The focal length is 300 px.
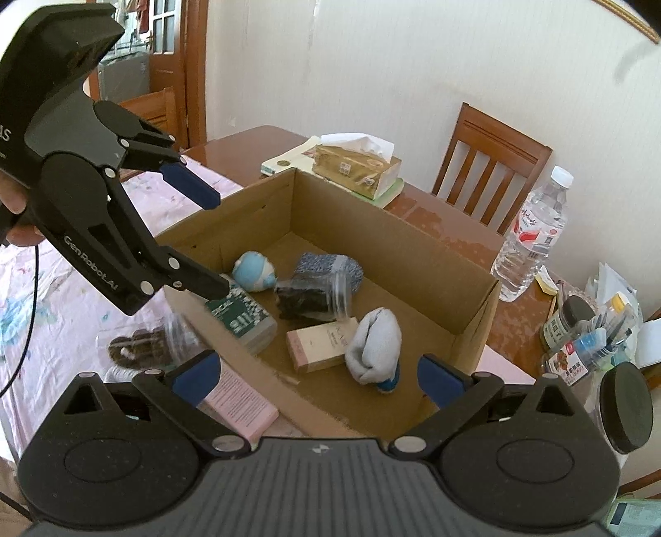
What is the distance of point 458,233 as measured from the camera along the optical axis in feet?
1.732

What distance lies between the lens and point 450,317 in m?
0.349

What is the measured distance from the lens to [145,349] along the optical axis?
0.849ft

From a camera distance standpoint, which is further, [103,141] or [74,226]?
[103,141]

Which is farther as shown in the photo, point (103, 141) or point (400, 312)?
point (400, 312)

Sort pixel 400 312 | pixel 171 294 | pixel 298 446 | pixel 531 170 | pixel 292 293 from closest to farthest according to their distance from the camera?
pixel 298 446, pixel 171 294, pixel 292 293, pixel 400 312, pixel 531 170

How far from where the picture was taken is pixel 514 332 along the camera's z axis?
0.386m

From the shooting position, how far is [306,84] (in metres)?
1.353

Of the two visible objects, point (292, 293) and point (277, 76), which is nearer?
point (292, 293)

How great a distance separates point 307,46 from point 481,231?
1323mm

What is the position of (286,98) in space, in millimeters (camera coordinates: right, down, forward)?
(-184, -1021, 1477)

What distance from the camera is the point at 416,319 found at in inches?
14.60

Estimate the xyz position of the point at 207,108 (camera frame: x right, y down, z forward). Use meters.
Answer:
(-0.827, -1.285, 1.887)

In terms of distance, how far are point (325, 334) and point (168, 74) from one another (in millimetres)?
2477

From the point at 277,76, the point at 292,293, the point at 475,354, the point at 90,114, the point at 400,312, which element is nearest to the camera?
the point at 90,114

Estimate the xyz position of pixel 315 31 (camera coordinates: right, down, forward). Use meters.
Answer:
(-0.023, -1.231, 1.127)

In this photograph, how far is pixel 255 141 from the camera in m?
0.672

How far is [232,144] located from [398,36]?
0.929 metres

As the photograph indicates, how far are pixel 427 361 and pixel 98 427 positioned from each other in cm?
11.7

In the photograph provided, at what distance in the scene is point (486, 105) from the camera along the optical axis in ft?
2.986

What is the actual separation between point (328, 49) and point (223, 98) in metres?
0.953

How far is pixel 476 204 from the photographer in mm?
1109

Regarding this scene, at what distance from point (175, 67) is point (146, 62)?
28.56 inches
